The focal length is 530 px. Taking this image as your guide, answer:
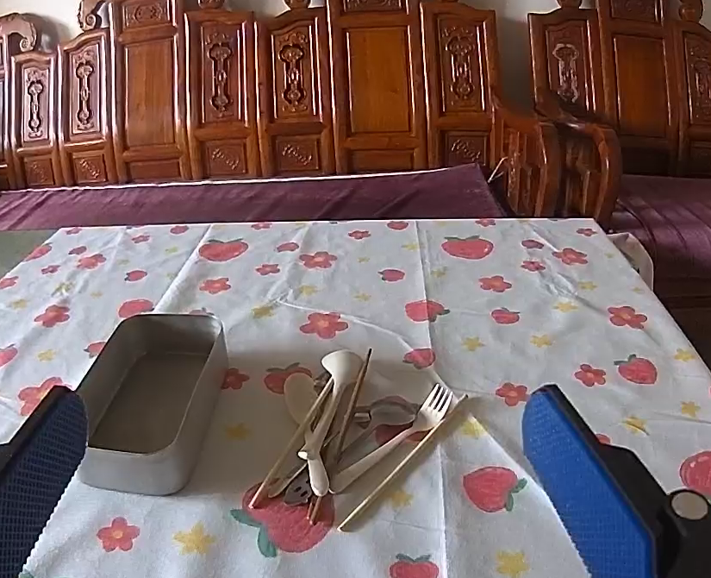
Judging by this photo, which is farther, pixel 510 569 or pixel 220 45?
pixel 220 45

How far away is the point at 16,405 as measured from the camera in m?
0.50

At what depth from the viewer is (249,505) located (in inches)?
16.06

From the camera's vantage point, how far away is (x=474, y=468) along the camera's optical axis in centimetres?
43.7

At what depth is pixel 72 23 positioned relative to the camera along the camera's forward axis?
4.797 ft

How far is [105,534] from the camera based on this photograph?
0.37m

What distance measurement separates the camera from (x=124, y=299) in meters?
0.70

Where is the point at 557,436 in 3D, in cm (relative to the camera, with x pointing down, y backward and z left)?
(3.1, -10.2, -4.2)

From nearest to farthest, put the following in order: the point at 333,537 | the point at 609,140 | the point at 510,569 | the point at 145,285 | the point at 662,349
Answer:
the point at 510,569, the point at 333,537, the point at 662,349, the point at 145,285, the point at 609,140

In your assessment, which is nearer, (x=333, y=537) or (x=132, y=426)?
(x=333, y=537)

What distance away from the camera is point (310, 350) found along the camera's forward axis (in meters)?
0.60

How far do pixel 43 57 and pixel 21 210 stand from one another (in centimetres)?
57.0

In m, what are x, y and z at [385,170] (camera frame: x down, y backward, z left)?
(-0.340, -1.506, -0.089)

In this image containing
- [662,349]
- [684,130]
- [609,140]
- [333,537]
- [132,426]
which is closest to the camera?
[333,537]

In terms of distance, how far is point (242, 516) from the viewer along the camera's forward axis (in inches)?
15.69

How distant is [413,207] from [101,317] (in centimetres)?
77.9

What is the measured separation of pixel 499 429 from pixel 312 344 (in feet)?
0.77

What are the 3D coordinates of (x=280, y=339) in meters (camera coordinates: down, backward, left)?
(0.060, -0.619, 0.087)

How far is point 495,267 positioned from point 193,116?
113.4cm

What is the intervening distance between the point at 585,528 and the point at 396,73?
1488 mm

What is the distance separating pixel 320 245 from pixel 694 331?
0.84 m

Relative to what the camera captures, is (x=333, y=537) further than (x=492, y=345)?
No

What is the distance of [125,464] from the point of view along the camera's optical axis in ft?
1.28
